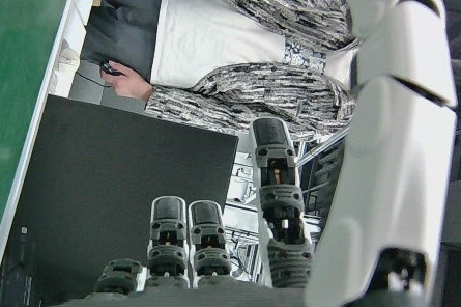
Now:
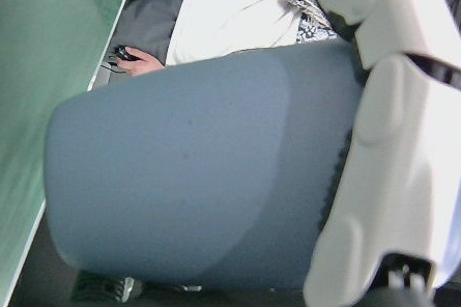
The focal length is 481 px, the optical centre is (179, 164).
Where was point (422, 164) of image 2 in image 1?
moved
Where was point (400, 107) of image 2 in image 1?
moved
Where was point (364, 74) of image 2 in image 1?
on the gripper
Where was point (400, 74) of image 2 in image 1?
moved
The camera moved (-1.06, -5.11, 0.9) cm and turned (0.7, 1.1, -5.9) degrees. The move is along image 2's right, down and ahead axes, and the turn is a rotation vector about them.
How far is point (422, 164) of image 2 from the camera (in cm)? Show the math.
Same point in image 1: it moved, so can't triangulate
Depth: about 8.0 cm
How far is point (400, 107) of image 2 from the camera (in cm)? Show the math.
Same point in image 1: it moved, so can't triangulate
Depth: about 8.3 cm
